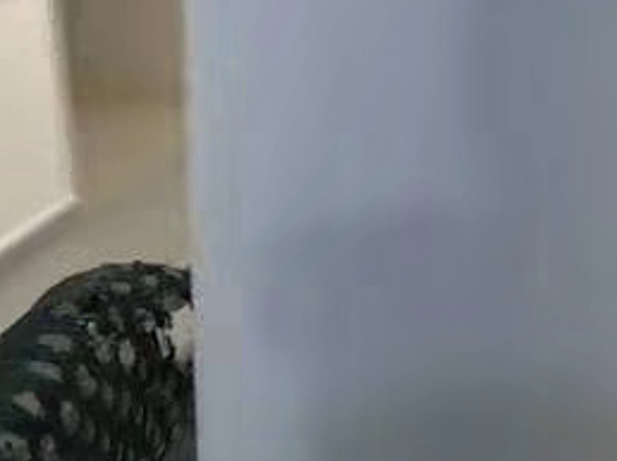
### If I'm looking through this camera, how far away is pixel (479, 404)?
2.2 in from the camera.

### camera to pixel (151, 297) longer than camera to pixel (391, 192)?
yep

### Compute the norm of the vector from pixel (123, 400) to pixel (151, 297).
Somewhere around 0.5 in.

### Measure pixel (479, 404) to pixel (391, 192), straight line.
The distance is about 0.6 in.

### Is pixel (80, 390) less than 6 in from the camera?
yep

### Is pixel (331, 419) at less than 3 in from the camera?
yep

